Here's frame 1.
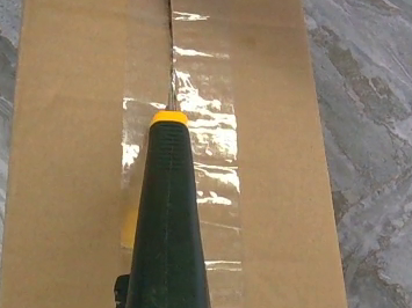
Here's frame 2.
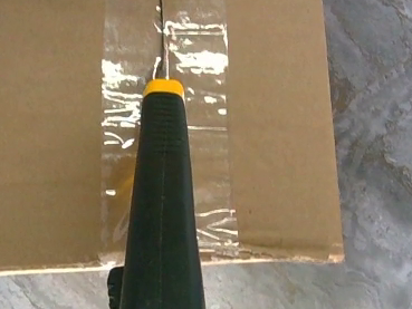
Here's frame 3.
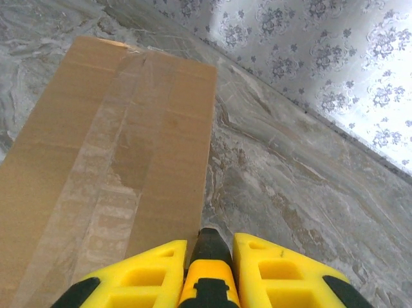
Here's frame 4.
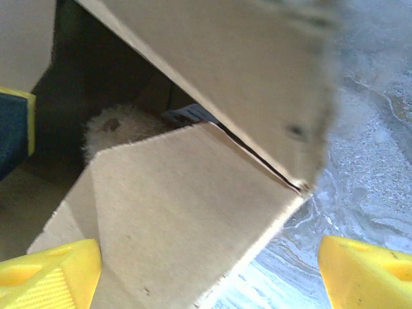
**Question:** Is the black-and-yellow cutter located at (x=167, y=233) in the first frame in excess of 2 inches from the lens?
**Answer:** yes

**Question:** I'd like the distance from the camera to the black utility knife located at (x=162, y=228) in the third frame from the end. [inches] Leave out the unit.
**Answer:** 3.3

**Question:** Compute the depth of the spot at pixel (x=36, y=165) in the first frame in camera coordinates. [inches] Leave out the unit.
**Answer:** 6.4

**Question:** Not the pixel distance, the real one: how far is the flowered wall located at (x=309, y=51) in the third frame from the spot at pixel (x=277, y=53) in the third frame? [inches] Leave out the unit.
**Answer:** 2.3

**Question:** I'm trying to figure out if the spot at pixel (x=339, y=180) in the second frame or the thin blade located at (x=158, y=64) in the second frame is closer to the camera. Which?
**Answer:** thin blade located at (x=158, y=64) in the second frame

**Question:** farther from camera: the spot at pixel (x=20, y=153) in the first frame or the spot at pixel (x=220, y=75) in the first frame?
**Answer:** spot at pixel (x=220, y=75) in the first frame

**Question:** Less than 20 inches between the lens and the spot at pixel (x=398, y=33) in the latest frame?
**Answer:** yes

